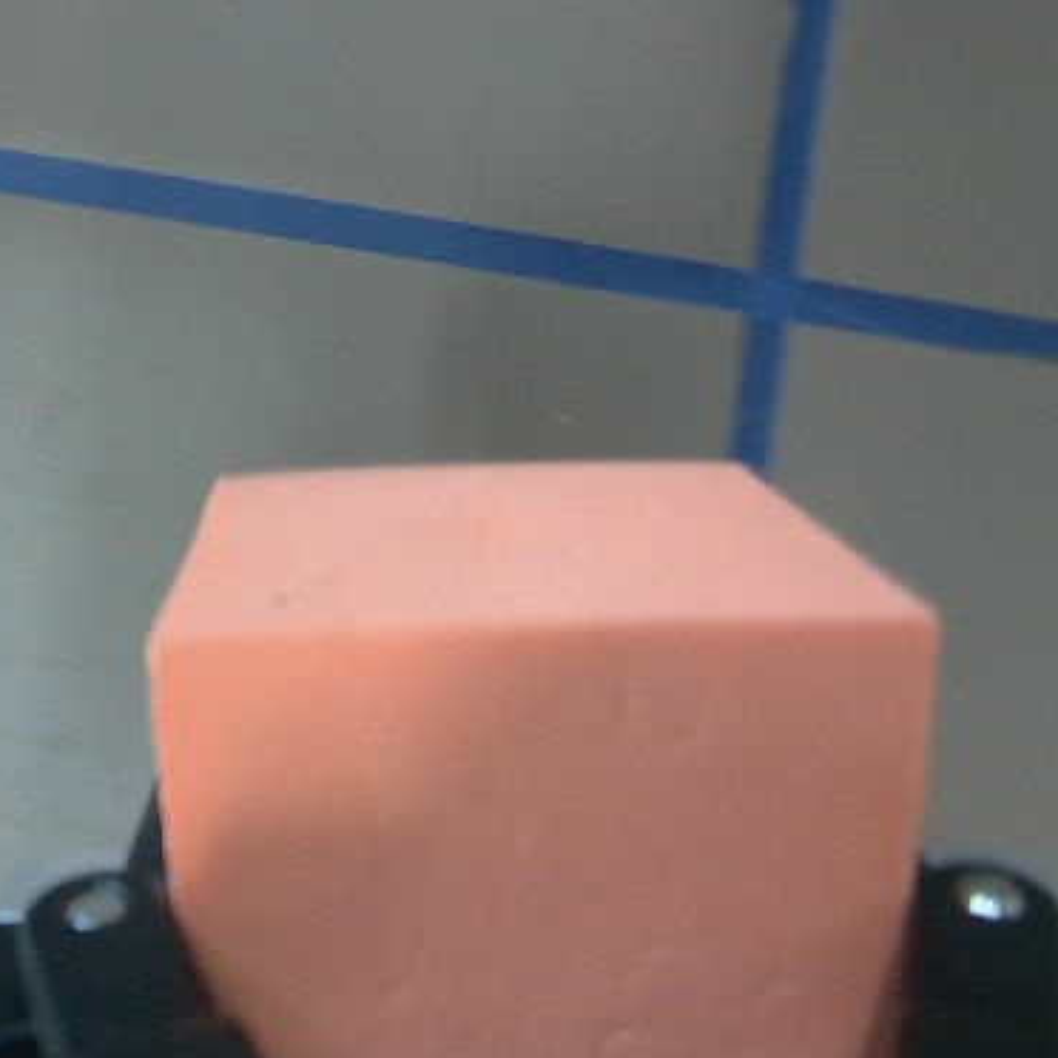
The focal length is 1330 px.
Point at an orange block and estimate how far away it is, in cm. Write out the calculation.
Pixel: (544, 749)
Edge pixels: (163, 797), (920, 797)
Apparent size = 920 - 163 = 757 px
Physical size ~ 6.2 cm
Distance = focal length * physical size / apparent size = 1330 * 6.2 / 757 = 10.9 cm
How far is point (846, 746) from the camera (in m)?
0.108
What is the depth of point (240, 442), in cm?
28.8
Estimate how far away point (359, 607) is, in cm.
11.1
